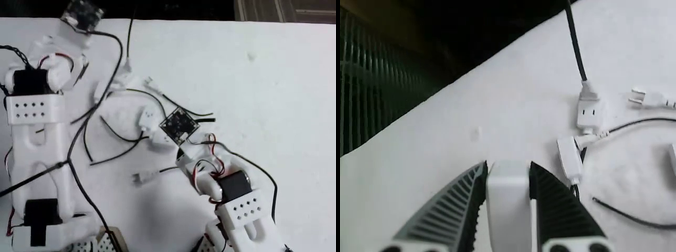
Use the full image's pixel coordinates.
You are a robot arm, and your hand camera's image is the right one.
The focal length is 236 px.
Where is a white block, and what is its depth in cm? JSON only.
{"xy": [508, 205], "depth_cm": 11.6}
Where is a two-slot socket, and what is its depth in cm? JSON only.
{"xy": [587, 113], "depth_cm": 28.6}
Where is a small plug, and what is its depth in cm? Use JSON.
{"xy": [640, 97], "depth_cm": 27.7}
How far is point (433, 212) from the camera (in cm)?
8.8
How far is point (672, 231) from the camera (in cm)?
23.4
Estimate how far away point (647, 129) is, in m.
0.270
